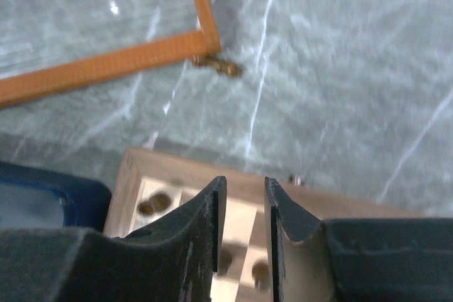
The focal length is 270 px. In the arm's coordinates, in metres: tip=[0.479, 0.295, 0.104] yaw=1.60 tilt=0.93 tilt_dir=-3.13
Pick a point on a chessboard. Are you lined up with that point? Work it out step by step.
Chessboard: pixel (163, 178)
Spot straight below the gripper: (247, 178)
Offset right in the picture ≈ -0.068 m
Offset up in the picture ≈ -0.001 m
Picture right, in the arm's axes = (cos(yaw), sin(yaw)) = (cos(1.60), sin(1.60)) = (-0.029, 1.000)
Picture up, in the arm's axes = (-sin(yaw), cos(yaw)) = (-1.000, -0.029)
Move = offset right × picture right + offset up × picture up = -0.068 × (-0.029, 1.000) + (-0.001) × (-1.000, -0.029) = (0.003, -0.068) m
Target = tip + move = (0.479, 0.295) + (0.003, -0.068) = (0.482, 0.227) m
Distance to move = √(0.003² + (-0.068)²) = 0.068 m
Lined up (within 0.02 m)? 0.068 ≥ 0.02, so no
